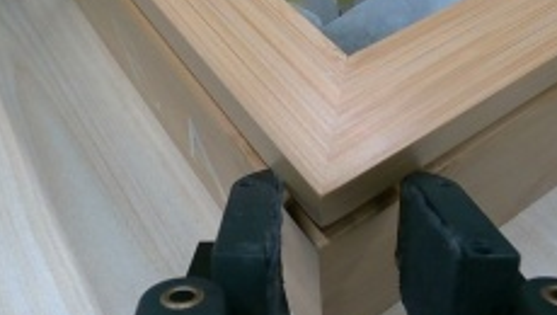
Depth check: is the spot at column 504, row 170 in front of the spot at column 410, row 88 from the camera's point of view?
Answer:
No.
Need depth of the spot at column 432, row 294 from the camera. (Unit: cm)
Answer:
About 8.0 cm.
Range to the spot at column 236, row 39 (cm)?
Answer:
About 9.4 cm.
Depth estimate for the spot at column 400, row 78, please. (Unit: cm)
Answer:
About 10.3 cm.
